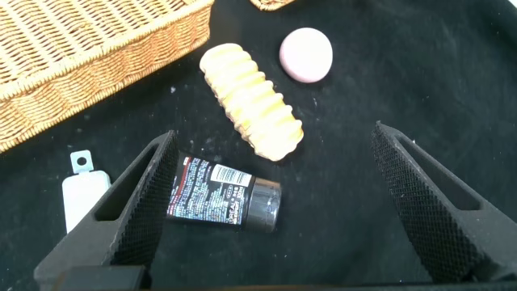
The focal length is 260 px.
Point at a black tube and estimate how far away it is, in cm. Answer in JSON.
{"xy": [220, 195], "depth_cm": 23.4}
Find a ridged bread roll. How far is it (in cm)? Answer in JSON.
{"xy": [268, 128], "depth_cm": 27.0}
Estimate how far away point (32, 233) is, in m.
0.219
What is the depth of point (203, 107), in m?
0.297
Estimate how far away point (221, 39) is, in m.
0.335
